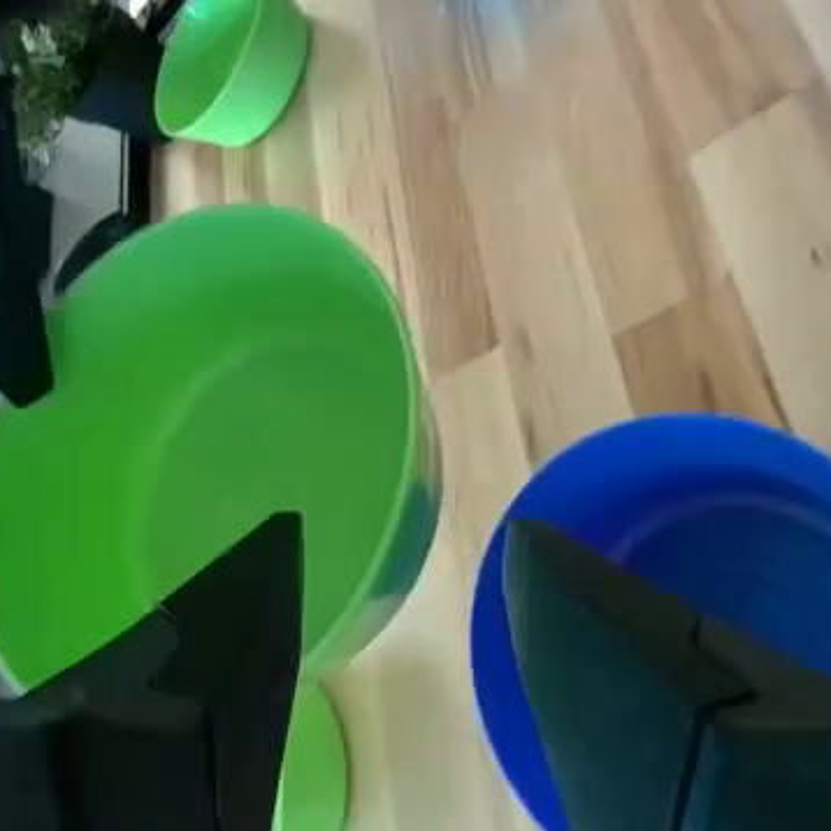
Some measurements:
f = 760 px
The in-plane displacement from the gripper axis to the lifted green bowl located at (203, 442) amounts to 5.1 cm to the left and 2.1 cm down.
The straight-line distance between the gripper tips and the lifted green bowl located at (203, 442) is 11.2 cm.
